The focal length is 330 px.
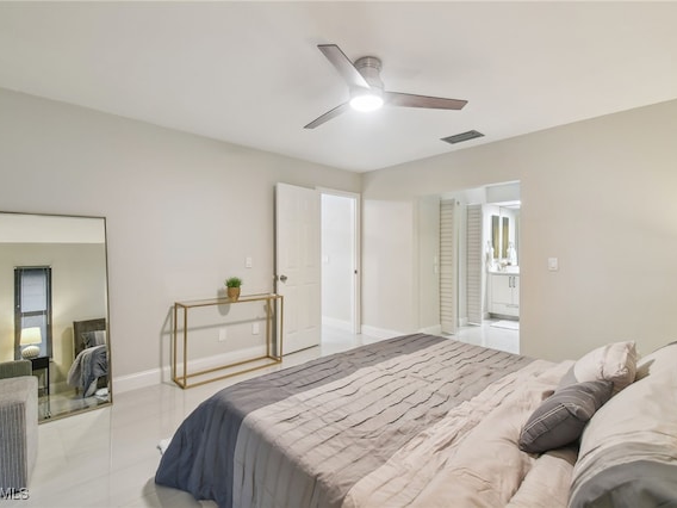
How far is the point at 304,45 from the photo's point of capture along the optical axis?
1.98 meters

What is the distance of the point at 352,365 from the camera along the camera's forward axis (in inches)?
79.0

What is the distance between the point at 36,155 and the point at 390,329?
4283 millimetres

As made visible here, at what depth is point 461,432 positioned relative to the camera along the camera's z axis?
4.24ft

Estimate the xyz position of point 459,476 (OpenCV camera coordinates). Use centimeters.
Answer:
(34, 64, 97)

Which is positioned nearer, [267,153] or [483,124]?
[483,124]

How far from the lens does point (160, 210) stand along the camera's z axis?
3179 millimetres

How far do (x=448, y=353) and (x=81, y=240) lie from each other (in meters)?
3.02

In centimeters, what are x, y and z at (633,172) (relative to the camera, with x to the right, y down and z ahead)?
(252, -70, 294)

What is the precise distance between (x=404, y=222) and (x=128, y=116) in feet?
11.1

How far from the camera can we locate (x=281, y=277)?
4041 mm

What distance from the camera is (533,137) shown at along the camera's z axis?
3.47 m

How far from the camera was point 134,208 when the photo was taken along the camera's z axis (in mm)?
3026

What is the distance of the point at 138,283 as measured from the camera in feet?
10.0

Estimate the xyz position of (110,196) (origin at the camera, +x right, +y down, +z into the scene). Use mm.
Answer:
(-2036, -514, 2895)

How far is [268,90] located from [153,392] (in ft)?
9.13

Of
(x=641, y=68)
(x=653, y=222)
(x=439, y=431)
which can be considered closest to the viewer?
(x=439, y=431)

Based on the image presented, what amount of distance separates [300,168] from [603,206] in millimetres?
3251

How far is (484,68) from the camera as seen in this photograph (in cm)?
226

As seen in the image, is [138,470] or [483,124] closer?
[138,470]

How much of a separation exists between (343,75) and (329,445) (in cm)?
182

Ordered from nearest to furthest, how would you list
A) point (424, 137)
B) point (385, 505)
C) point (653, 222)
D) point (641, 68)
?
point (385, 505) → point (641, 68) → point (653, 222) → point (424, 137)

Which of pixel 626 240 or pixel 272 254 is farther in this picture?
pixel 272 254
